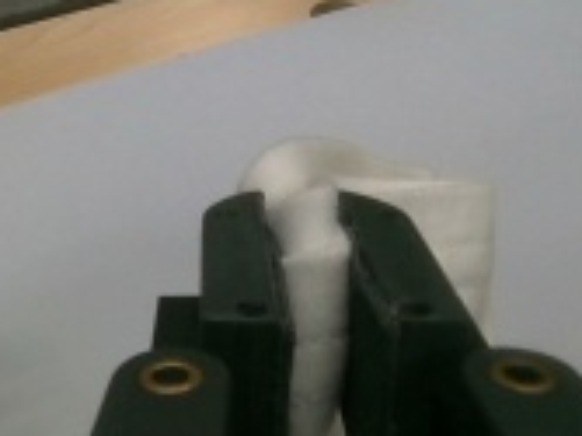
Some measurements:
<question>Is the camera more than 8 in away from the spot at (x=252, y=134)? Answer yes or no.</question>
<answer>yes</answer>
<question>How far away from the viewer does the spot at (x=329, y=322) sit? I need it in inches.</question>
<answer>3.9 in</answer>
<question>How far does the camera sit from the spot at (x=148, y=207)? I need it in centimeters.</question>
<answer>37.3 cm</answer>
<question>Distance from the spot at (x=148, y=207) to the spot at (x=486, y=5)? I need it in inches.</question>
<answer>12.3 in</answer>
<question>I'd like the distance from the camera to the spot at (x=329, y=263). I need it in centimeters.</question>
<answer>10.1 cm</answer>
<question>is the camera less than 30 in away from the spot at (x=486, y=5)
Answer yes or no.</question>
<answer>yes</answer>
